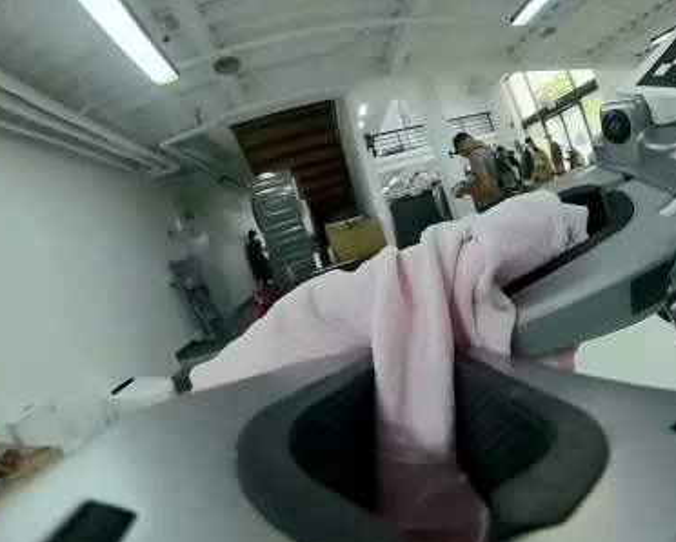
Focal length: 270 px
The direct distance between the surface at (169, 177) and the surface at (206, 55) works out to 2.6 metres.
Looking at the surface at (260, 155) and the surface at (206, 55), what sits nearer the lens is the surface at (206, 55).
Between the surface at (578, 60) and the surface at (611, 30), the lens is nearest to the surface at (611, 30).
Measured from the camera, the closer of the surface at (169, 177) and the surface at (297, 6) is the surface at (297, 6).
The z-distance from the camera to the surface at (311, 115) is 3.2 metres.
